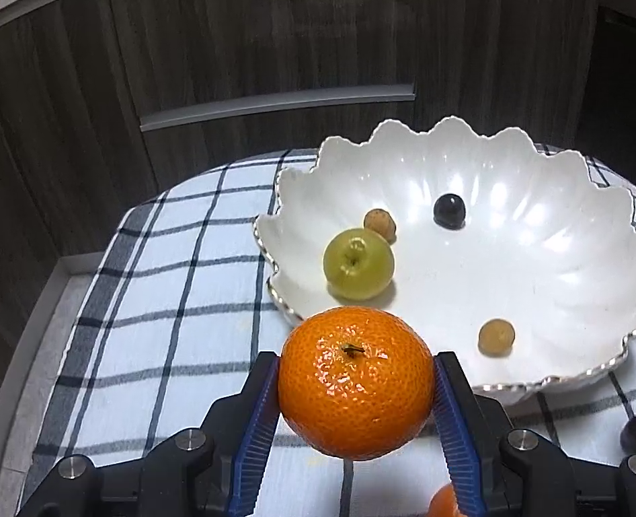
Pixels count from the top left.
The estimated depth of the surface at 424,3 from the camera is 66.7 centimetres.
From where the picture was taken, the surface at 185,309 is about 30.4 centimetres away.
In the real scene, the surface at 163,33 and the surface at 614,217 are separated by 79.6 centimetres, point to point.
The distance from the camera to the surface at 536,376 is 22.0 centimetres.
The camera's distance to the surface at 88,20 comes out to 63.8 centimetres.
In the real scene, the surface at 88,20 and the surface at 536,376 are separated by 91.5 centimetres, point to point.
